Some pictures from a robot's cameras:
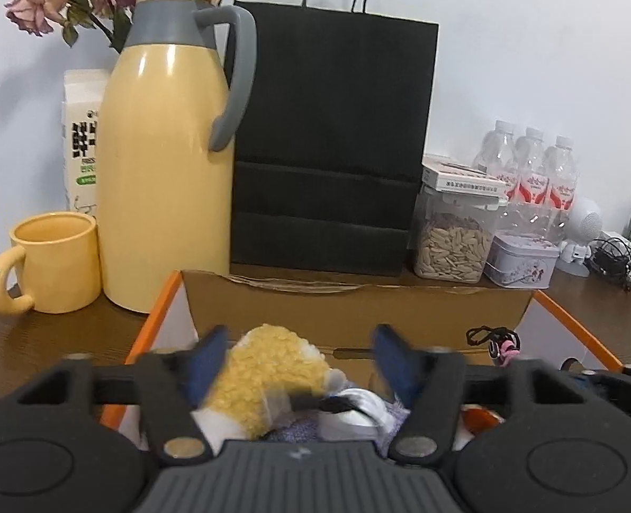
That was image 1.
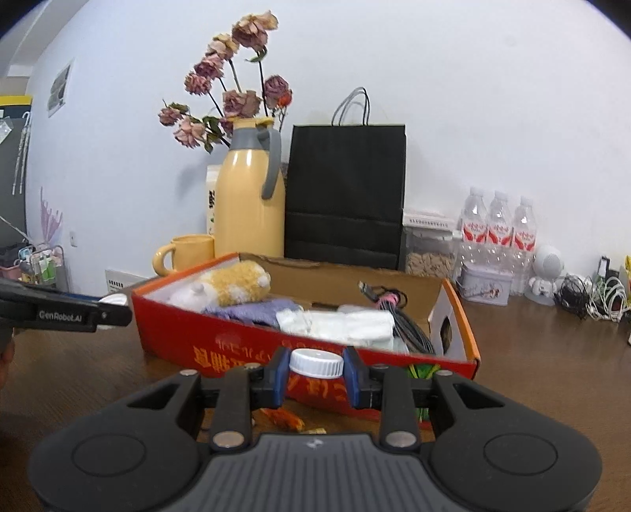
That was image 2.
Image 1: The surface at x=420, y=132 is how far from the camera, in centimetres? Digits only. 44.9
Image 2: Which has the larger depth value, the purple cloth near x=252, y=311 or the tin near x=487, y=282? tin
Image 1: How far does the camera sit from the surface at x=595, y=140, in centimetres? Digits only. 57.8
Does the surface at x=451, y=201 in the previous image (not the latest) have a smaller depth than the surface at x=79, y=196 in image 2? yes
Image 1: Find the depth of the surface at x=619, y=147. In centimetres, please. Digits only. 58.3
